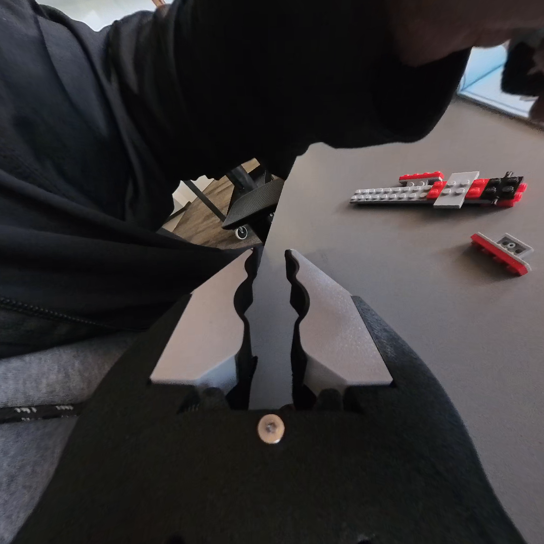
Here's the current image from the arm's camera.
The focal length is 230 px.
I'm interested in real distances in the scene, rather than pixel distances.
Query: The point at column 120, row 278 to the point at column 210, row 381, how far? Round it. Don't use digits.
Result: seventeen centimetres
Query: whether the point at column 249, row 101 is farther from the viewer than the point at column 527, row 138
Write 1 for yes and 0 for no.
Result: 0
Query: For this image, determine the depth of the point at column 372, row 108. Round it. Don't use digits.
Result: nine centimetres
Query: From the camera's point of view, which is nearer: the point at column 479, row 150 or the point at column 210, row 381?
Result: the point at column 210, row 381
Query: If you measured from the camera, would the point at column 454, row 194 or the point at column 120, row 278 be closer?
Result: the point at column 454, row 194
